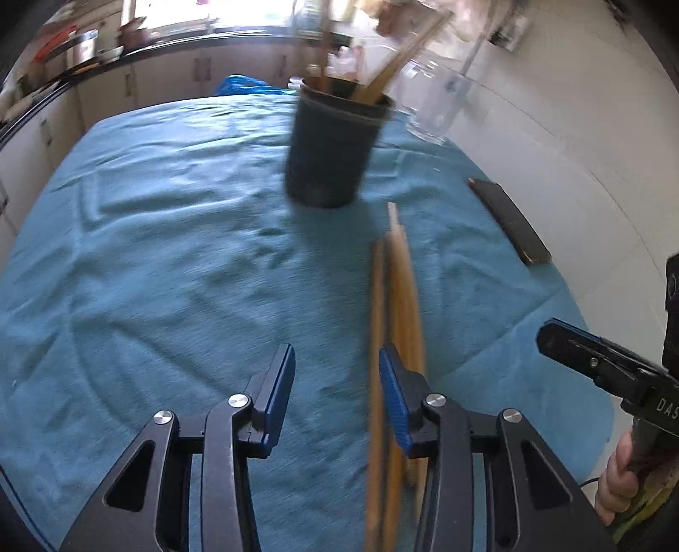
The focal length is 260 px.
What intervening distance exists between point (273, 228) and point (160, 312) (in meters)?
0.106

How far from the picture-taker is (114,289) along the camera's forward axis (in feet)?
0.439

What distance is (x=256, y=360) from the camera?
141mm

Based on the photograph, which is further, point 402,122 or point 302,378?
point 402,122

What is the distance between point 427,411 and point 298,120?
0.655 feet

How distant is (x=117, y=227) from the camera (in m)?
0.160

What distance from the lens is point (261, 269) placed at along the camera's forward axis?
0.574ft

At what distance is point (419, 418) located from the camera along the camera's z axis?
0.236ft

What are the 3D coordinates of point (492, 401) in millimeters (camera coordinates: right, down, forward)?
(117, 89, 158)

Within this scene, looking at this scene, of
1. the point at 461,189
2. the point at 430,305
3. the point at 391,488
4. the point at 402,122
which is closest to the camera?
the point at 391,488

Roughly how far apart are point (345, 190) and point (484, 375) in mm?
191

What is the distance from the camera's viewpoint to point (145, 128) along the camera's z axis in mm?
253

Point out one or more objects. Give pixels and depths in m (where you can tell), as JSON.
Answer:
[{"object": "dark utensil cup", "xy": [329, 145], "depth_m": 0.174}, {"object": "black phone", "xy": [509, 221], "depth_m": 0.305}, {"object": "glass mug", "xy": [437, 98]}]

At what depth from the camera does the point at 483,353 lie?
181 mm

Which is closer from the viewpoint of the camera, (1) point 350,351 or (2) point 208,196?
(1) point 350,351

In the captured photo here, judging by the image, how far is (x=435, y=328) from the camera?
183 millimetres

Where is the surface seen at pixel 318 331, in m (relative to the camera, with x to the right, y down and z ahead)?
(-0.011, 0.030, 0.161)

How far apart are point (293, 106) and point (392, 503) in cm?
50.2
